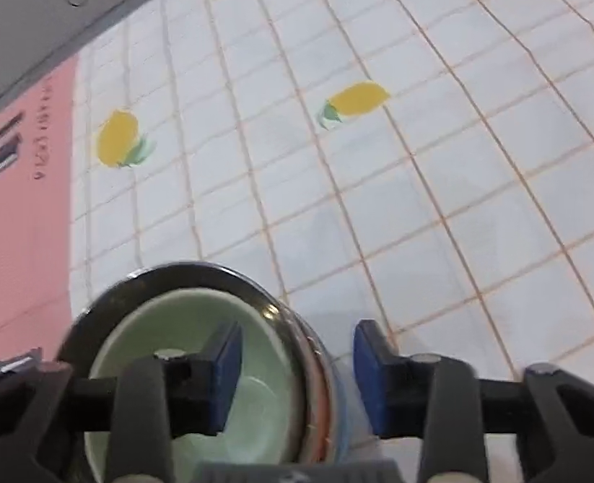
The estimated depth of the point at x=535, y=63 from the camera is 26.6 cm.
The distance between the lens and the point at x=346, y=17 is 34.7 cm.
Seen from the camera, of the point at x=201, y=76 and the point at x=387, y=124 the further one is the point at x=201, y=76.
